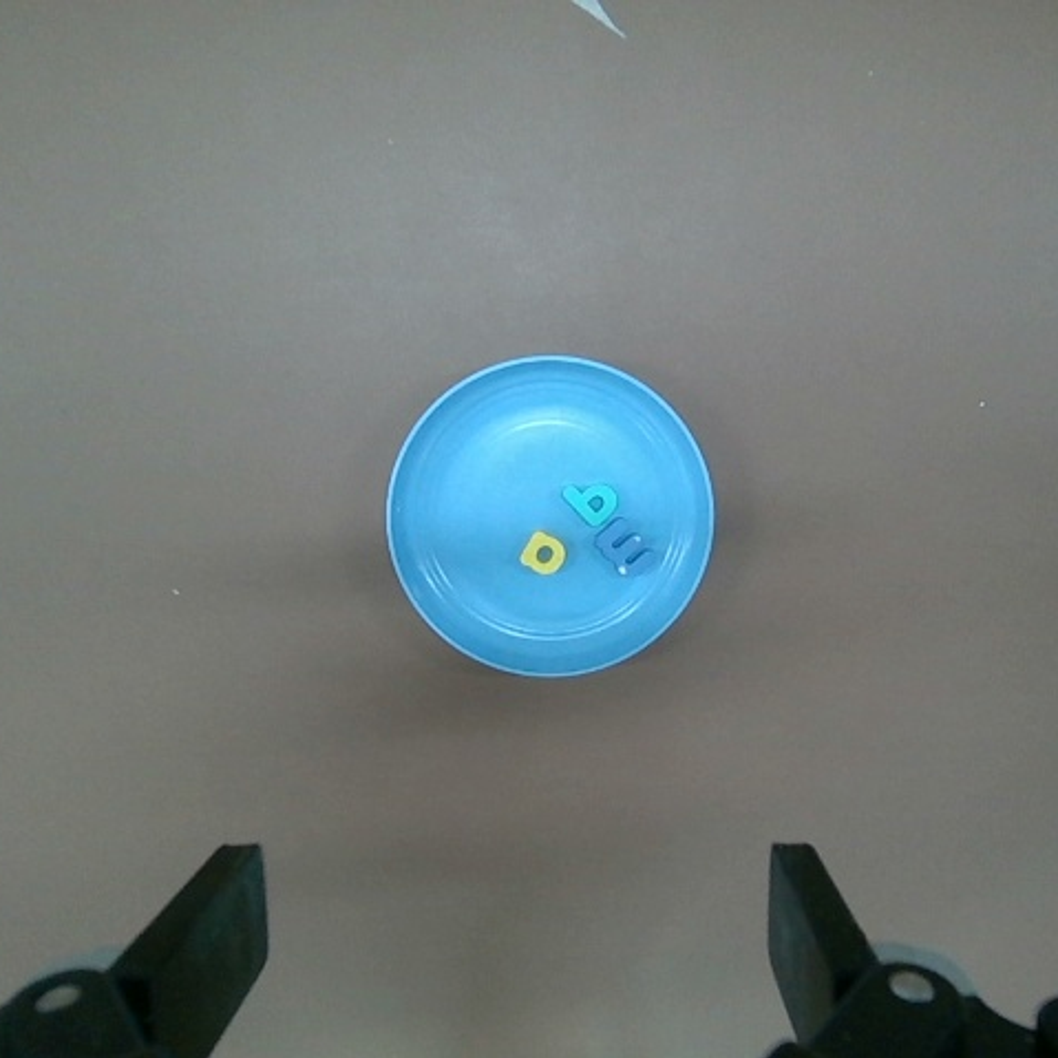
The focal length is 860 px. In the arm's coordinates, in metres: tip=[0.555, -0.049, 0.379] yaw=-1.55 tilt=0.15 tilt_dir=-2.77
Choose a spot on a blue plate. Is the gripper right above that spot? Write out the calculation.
Blue plate: at (551, 502)
Spot straight below the gripper: (525, 501)
Offset right in the picture ≈ 0.016 m
Offset up in the picture ≈ -0.001 m
Picture right, in the arm's axes = (cos(yaw), sin(yaw)) = (cos(-1.55), sin(-1.55)) = (0.021, -1.000)
Picture up, in the arm's axes = (-sin(yaw), cos(yaw)) = (1.000, 0.021)
Move = offset right * picture right + offset up * picture up = 0.016 * (0.021, -1.000) + (-0.001) * (1.000, 0.021) = (-0.001, -0.016) m
New position = tip + move = (0.555, -0.049) + (-0.001, -0.016) = (0.554, -0.065) m
Length of the move = sqrt((-0.001)^2 + (-0.016)^2) = 0.016 m
Lined up (within 0.02 m)? 0.016 < 0.02, so yes
